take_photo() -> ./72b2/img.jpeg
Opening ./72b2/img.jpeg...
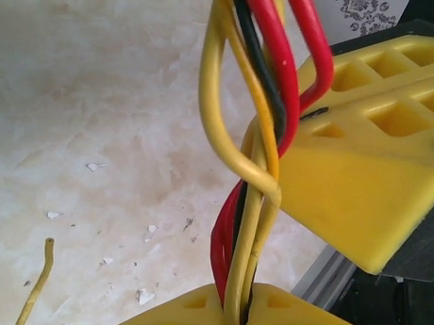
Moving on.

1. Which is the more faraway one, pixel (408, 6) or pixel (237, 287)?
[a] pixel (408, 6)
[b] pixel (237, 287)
a
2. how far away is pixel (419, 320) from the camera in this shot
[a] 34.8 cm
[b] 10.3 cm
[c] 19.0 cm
a
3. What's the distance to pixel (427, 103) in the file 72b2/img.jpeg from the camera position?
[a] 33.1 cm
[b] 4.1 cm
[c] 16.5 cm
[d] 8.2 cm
d
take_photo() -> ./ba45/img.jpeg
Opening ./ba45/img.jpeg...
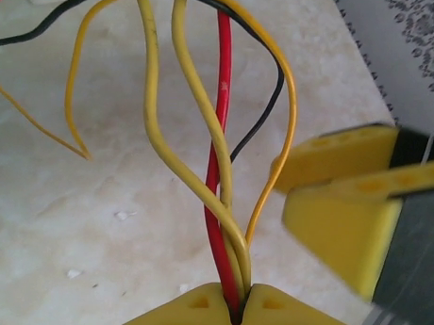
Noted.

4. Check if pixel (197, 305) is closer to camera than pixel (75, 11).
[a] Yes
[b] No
a
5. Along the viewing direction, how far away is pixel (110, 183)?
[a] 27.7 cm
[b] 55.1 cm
a
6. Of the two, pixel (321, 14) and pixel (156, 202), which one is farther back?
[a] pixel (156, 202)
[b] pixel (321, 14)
b
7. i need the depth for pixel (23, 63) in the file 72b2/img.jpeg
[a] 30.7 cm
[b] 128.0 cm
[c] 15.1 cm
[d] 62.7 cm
a
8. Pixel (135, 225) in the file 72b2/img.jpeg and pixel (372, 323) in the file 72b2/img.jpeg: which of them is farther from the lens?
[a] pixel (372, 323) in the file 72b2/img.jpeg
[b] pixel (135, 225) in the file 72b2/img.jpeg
a
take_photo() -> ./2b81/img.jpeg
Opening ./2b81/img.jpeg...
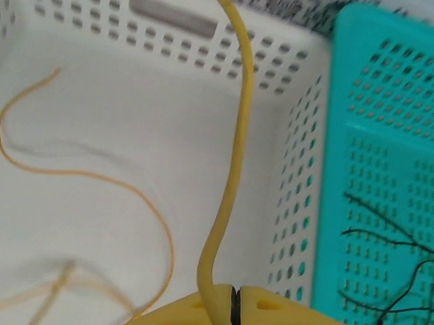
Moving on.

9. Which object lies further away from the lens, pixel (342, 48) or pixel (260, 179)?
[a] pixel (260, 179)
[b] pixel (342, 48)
a
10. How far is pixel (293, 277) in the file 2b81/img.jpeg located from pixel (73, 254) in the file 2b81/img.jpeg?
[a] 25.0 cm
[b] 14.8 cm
b
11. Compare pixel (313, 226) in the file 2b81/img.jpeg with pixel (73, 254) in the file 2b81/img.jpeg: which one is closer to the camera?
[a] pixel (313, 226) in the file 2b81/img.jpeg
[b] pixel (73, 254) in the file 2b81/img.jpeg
a
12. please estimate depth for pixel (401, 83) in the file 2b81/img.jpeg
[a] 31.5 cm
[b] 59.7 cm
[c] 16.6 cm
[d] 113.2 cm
a
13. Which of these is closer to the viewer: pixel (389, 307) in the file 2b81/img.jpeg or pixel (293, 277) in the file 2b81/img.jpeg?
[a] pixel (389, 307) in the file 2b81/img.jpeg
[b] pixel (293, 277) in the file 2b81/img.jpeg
b
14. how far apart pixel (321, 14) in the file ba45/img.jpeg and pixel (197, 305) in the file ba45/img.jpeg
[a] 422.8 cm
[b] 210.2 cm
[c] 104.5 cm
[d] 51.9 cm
d
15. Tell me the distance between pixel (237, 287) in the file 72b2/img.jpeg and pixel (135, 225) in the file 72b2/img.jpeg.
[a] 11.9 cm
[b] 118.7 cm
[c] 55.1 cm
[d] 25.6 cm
d
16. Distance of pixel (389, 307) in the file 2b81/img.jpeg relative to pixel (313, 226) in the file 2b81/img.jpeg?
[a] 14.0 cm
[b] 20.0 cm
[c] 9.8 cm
a
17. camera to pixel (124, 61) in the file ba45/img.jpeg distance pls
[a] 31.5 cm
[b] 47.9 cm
a
